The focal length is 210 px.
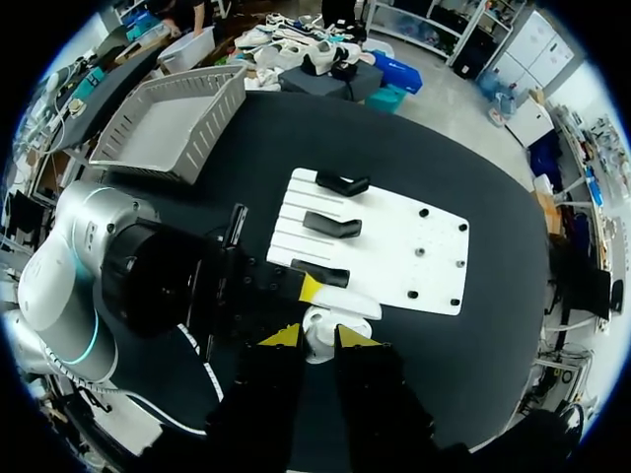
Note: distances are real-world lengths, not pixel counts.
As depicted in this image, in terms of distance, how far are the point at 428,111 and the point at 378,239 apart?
172.7 cm

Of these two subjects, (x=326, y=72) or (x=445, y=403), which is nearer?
(x=445, y=403)

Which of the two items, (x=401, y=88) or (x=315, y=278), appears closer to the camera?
(x=315, y=278)

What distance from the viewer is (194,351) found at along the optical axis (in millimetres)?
241

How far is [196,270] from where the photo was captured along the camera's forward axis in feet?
0.443

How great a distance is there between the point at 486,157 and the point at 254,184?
1.972 m

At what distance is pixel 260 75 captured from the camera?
58.5 centimetres

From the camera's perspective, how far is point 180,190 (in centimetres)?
28.1

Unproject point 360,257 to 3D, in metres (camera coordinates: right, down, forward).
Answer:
(0.053, 0.013, 0.268)

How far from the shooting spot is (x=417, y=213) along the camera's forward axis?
28.2cm

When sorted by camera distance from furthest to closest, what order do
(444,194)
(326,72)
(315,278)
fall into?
1. (326,72)
2. (444,194)
3. (315,278)

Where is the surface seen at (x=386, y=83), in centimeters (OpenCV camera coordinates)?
(39.5, -96.8, 89.4)

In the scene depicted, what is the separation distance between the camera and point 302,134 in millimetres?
307

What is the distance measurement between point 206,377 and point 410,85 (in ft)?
4.891

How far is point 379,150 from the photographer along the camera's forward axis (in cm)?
30.8

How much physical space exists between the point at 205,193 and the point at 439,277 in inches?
14.81

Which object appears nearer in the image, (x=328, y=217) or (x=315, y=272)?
(x=315, y=272)

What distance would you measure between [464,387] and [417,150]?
449mm

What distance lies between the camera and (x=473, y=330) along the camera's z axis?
26.5 cm

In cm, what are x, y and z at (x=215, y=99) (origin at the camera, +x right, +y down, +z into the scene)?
(-15.5, -22.1, 22.2)

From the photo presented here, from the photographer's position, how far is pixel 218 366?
24.1 centimetres

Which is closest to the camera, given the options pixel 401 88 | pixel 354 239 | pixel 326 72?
pixel 354 239

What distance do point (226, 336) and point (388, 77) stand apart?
4.423 feet
